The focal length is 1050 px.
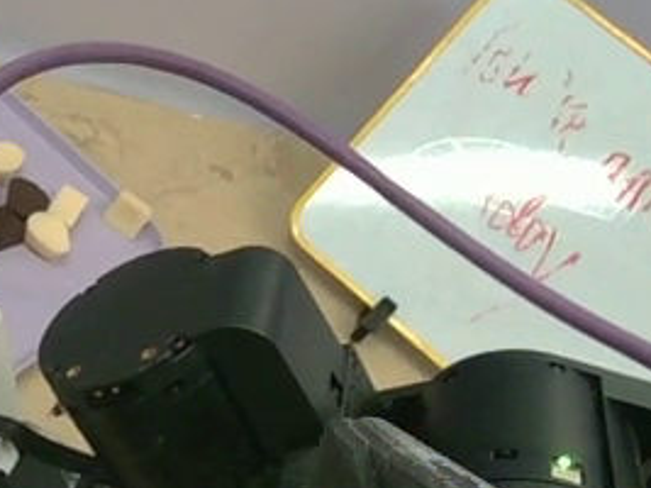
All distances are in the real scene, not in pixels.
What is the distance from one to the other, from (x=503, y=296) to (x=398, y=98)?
6.70 inches

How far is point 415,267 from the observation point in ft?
2.753

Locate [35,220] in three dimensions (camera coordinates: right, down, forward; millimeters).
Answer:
(-194, -16, 682)

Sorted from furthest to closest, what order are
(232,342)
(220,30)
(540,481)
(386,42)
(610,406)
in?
(386,42), (220,30), (610,406), (540,481), (232,342)

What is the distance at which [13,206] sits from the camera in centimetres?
68.0

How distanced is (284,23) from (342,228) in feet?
0.612

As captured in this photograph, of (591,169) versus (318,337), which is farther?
(591,169)

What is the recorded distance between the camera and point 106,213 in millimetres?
749

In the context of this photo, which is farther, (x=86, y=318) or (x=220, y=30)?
(x=220, y=30)

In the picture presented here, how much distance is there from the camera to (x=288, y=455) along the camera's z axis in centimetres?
27.2

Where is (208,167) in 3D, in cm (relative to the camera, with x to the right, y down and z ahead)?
(-9.9, -6.4, 87.2)

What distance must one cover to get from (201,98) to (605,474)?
2.286 feet

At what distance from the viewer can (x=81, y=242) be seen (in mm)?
715

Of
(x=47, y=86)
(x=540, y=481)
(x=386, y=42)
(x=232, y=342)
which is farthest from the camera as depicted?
(x=386, y=42)

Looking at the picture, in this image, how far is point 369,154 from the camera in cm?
85.3

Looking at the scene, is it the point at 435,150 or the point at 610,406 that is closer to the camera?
the point at 610,406

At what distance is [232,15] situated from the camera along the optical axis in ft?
2.869

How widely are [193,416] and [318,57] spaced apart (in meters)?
0.706

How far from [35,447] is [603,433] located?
0.177m

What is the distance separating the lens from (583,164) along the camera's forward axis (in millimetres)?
851

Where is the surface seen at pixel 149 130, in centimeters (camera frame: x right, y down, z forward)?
(-14.6, -9.4, 86.1)

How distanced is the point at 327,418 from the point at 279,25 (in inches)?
26.38

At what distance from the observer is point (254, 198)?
0.882 metres
